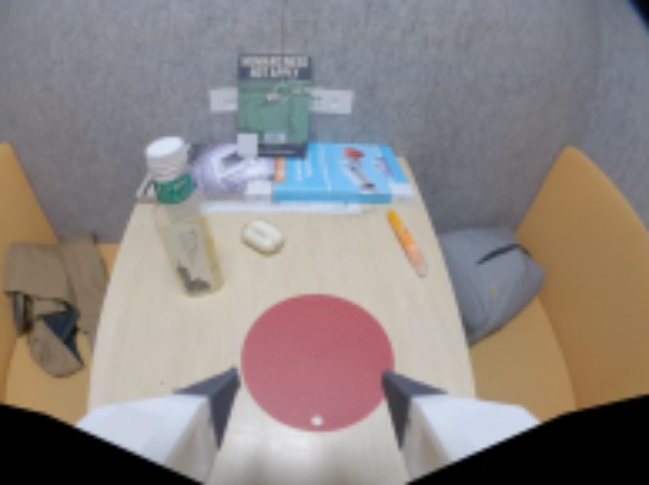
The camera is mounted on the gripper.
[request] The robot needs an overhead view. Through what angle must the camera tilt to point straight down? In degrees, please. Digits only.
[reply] 44
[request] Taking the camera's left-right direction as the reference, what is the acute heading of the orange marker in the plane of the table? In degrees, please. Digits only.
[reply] 75
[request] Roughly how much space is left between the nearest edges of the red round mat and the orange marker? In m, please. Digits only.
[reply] 0.108
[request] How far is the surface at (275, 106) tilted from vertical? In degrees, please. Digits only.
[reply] 18
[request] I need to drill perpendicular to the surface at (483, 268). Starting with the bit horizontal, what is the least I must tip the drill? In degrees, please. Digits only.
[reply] 78
